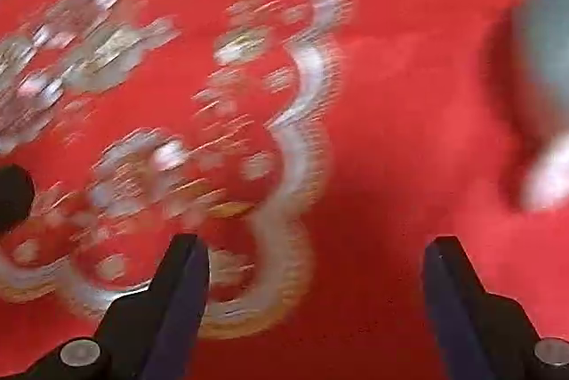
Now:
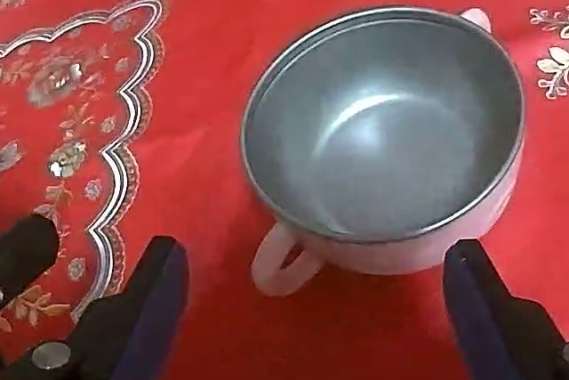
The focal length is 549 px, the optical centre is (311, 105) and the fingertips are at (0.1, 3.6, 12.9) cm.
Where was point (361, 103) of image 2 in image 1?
out of view
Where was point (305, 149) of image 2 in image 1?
out of view
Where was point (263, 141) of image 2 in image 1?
[531, 47]
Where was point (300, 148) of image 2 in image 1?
[567, 62]
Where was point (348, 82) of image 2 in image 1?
out of view
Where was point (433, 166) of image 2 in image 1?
out of view
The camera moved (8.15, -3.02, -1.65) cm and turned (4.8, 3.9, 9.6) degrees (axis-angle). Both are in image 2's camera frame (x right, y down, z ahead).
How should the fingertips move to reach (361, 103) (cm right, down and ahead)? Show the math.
In image 1: out of view, so can't triangulate
Depth by eye ≈ 23.6 cm
Right of the camera = (x - centre x) × depth / focal length = (361 - 311) × 23.6 / 549 = 2.1 cm
Down from the camera = (y - centre y) × depth / focal length = (103 - 105) × 23.6 / 549 = -0.1 cm
Offset = (right, down, depth) - fingertips = (2.1, -0.1, 23.6) - (0.1, 3.6, 12.9) = (2.0, -3.7, 10.7) cm
Would the fingertips close on that exact spot? no
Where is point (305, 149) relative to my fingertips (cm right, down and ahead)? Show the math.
In image 1: out of view, so can't triangulate
Depth by eye ≈ 22.7 cm
Right of the camera = (x - centre x) × depth / focal length = (305 - 311) × 22.7 / 549 = -0.2 cm
Down from the camera = (y - centre y) × depth / focal length = (149 - 105) × 22.7 / 549 = 1.8 cm
Offset = (right, down, depth) - fingertips = (-0.2, 1.8, 22.7) - (0.1, 3.6, 12.9) = (-0.3, -1.8, 9.8) cm
Would the fingertips close on that exact spot? no
